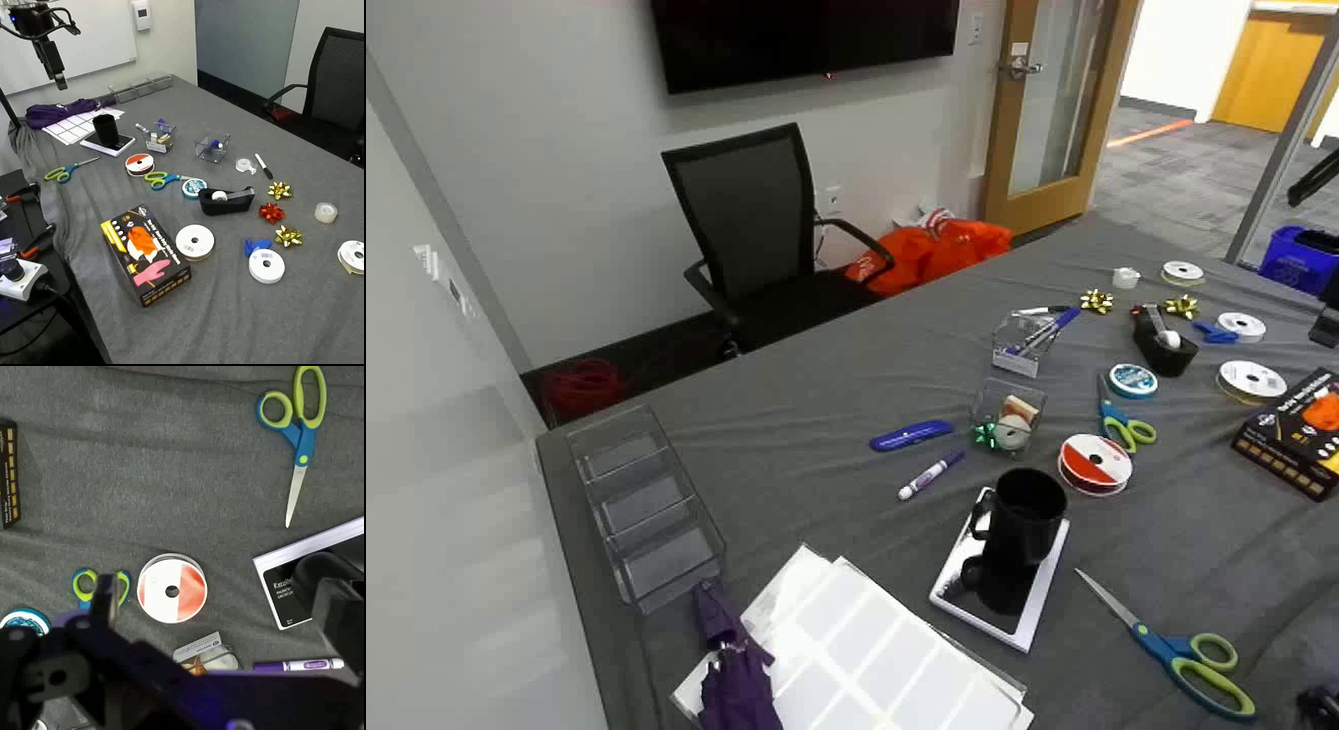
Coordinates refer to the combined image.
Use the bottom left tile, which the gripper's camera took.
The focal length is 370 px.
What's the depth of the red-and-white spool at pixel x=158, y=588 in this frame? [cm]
Close to 53.5 centimetres.
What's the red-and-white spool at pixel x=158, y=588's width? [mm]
Close to 102 millimetres.
